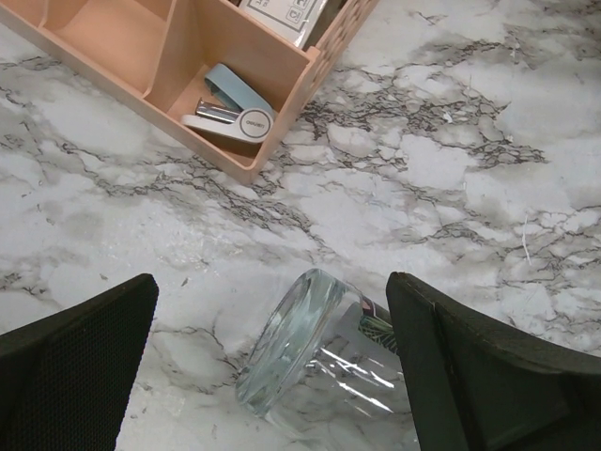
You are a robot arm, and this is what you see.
<question>Could you estimate how far the orange file holder at (171, 52) is from the camera?
A. 250 mm
B. 976 mm
C. 494 mm</question>
<answer>A</answer>
<question>Could you estimate how far point (237, 119) is from the camera?
A. 125 mm
B. 275 mm
C. 185 mm</question>
<answer>B</answer>
<question>Could you estimate how far point (234, 373) is from the camera?
A. 518 mm
B. 280 mm</question>
<answer>B</answer>
<question>Could you estimate how far point (254, 288) is from the camera?
A. 290 mm
B. 193 mm</question>
<answer>A</answer>
<question>Could you estimate how far point (191, 149) is from the camera?
A. 1403 mm
B. 296 mm
C. 644 mm</question>
<answer>B</answer>
<question>Could you estimate how far point (389, 224) is from the camera?
A. 311 mm
B. 153 mm</question>
<answer>A</answer>
